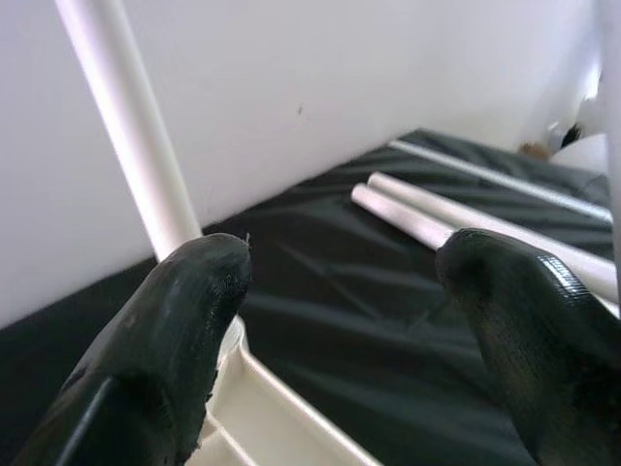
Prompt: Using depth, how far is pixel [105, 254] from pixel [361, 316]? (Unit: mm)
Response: 340

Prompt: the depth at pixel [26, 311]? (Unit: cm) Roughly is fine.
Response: 47

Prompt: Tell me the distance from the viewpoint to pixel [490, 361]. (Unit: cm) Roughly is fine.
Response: 8

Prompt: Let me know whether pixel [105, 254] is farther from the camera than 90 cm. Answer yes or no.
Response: No

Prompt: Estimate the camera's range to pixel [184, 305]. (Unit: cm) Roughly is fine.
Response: 7

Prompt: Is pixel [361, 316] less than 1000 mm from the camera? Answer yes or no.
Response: Yes

